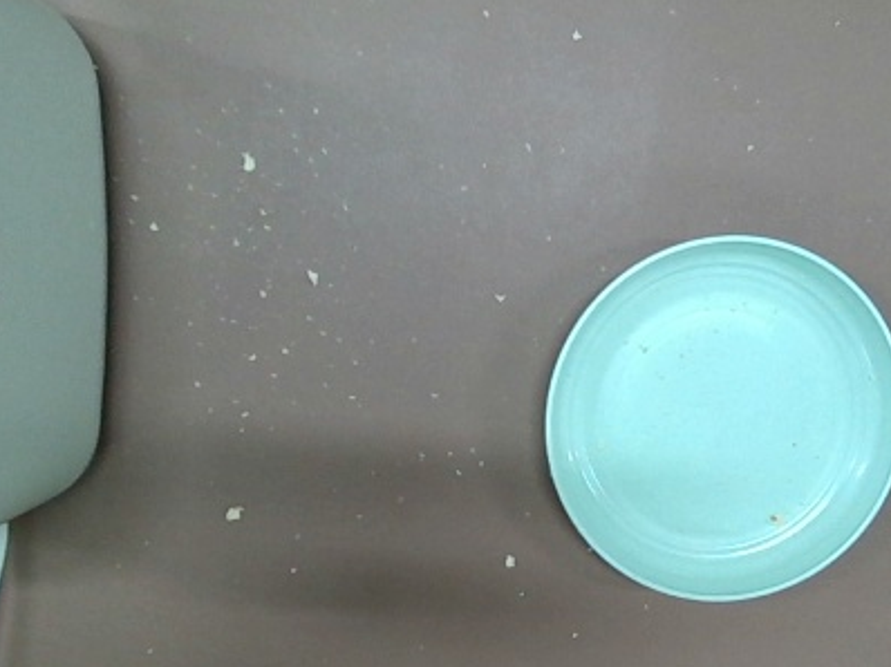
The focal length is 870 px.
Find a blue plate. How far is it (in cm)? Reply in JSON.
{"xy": [726, 410], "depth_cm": 48.5}
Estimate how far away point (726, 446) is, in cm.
48.8
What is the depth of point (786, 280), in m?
0.472
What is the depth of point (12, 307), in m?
0.340
